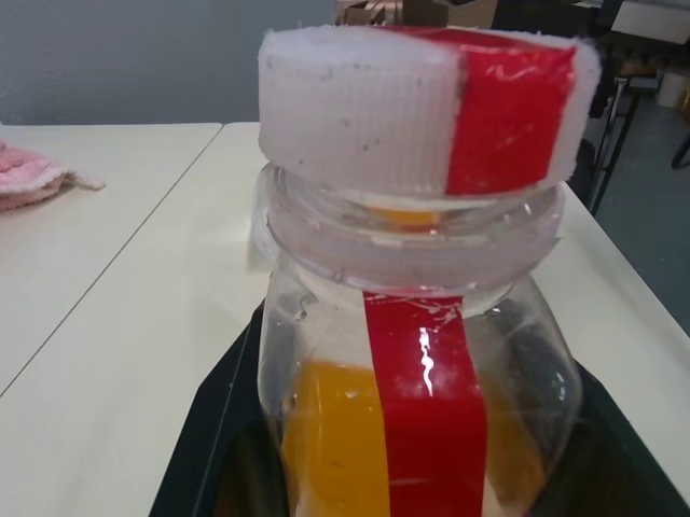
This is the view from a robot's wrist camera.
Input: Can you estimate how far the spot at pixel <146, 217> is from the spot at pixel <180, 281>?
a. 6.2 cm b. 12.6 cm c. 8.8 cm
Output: b.
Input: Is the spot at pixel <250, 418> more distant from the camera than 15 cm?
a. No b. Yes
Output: a.
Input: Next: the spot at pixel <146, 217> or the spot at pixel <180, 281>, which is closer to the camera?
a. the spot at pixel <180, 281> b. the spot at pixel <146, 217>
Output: a.
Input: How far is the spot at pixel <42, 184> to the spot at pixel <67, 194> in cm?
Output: 2.6 cm
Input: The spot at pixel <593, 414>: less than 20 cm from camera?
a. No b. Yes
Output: b.
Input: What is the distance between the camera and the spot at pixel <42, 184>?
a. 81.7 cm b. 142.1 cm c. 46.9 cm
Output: c.
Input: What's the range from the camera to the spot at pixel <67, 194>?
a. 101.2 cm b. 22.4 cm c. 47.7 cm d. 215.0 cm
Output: c.
